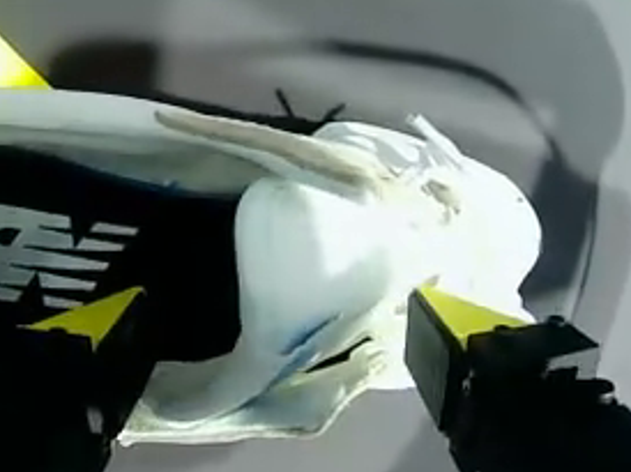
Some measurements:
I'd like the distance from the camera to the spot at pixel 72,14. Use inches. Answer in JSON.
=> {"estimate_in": 6.0}
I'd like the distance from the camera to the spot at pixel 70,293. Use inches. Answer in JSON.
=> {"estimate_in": 5.3}
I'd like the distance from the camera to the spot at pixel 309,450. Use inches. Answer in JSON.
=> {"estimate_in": 9.6}
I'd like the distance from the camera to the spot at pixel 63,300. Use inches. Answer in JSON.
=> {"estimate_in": 5.2}
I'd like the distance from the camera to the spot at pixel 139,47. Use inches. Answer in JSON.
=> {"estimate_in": 6.6}
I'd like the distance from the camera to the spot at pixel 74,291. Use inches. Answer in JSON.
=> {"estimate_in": 5.3}
